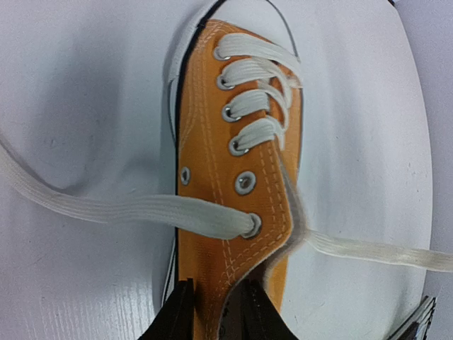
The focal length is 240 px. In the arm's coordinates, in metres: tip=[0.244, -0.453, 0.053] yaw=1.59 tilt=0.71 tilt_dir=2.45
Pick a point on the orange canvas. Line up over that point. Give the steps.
Orange canvas: pixel (226, 176)
Going straight down, the gripper lands at: (221, 287)
Offset right in the image ~ 0.000 m
Offset up in the image ~ 0.047 m
Image right, in the arm's axes = (cos(yaw), sin(yaw)) = (cos(1.59), sin(1.59)) = (-0.019, 1.000)
Image up, in the arm's axes = (-sin(yaw), cos(yaw)) = (-1.000, -0.019)
Move = offset right * image right + offset up * image up = 0.000 * (-0.019, 1.000) + 0.047 * (-1.000, -0.019) = (-0.047, -0.001) m
New position = tip + move = (0.244, -0.453) + (-0.047, -0.001) = (0.197, -0.454) m
Distance to move = sqrt((-0.047)**2 + (-0.001)**2) = 0.047 m
Lined up before the move (within 0.02 m)? 0.047 >= 0.02, so no
